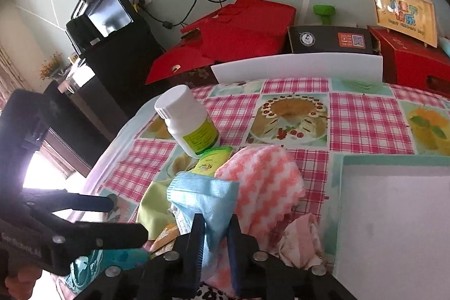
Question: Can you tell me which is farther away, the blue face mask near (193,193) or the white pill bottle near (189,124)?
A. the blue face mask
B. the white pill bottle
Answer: B

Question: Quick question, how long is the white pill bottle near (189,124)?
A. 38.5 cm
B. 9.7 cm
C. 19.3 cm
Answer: B

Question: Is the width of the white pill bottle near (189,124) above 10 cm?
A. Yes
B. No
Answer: B

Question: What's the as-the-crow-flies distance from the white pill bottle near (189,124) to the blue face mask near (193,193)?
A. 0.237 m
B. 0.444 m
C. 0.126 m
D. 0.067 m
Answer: C

